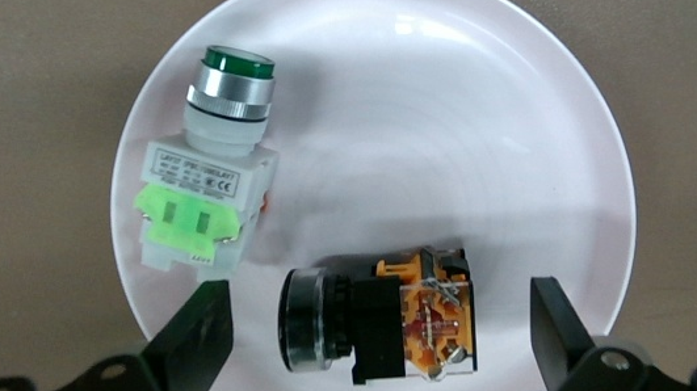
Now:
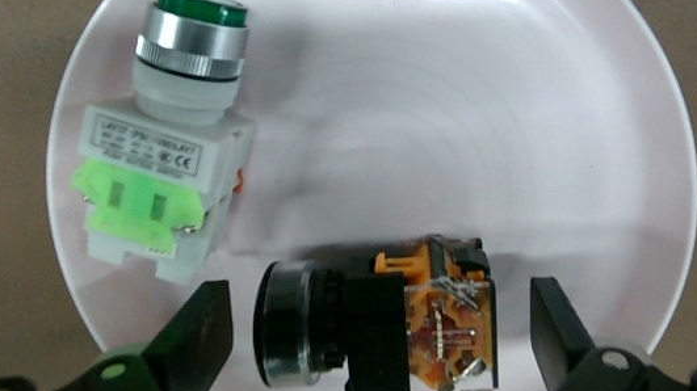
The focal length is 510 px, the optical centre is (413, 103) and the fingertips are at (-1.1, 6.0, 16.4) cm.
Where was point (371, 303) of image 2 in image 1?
[373, 301]
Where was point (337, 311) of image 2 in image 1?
[346, 308]
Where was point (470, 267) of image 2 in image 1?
[454, 271]
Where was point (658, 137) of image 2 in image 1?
[602, 161]
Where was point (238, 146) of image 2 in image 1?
[265, 173]
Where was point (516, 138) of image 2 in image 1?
[490, 163]
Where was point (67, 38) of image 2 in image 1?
[125, 85]
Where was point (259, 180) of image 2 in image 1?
[281, 201]
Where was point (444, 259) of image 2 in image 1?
[433, 265]
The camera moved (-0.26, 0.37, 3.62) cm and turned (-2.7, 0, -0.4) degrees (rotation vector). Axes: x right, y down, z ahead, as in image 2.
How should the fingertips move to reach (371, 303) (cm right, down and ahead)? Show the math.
Same point in image 1: (373, 301)
Lens distortion: small
Without the rotation = (373, 301) rotated by (2.7, 0, 0.4) degrees = (372, 274)
Parallax in y = 274 - 303 = -29 px
Pixels from centre = 274 - 103 = 171 px
Depth = (focal length * move down - pixels from centre * move ahead) / parallax = (510 * 0.37 - 171 * 3.62) / (-29) = (188.7 - 619.02) / (-29) = -430.32 / (-29) = 14.8 cm
Right of the camera = (x - centre x) * depth / focal length = (371 - 413) * 14.8 / 510 = -1.2 cm
Down from the camera = (y - centre y) * depth / focal length = (303 - 103) * 14.8 / 510 = 5.8 cm
From the fingertips = (right, down, depth) - fingertips = (-1.2, 5.8, 14.8) - (-1.1, 6.0, 16.4) = (-0.1, -0.2, -1.6) cm
Between the fingers? yes
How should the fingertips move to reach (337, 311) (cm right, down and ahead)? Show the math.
Same point in image 1: (346, 308)
Lens distortion: small
Without the rotation = (346, 308) rotated by (2.7, 0, 0.4) degrees = (346, 280)
Parallax in y = 280 - 311 = -31 px
Pixels from centre = 280 - 103 = 177 px
Depth = (focal length * move down - pixels from centre * move ahead) / parallax = (510 * 0.37 - 177 * 3.62) / (-31) = (188.7 - 640.74) / (-31) = -452.04 / (-31) = 14.6 cm
Right of the camera = (x - centre x) * depth / focal length = (337 - 413) * 14.6 / 510 = -2.2 cm
Down from the camera = (y - centre y) * depth / focal length = (311 - 103) * 14.6 / 510 = 6.0 cm
From the fingertips = (right, down, depth) - fingertips = (-2.2, 6.0, 14.6) - (-1.1, 6.0, 16.4) = (-1.1, 0.0, -1.8) cm
Between the fingers? yes
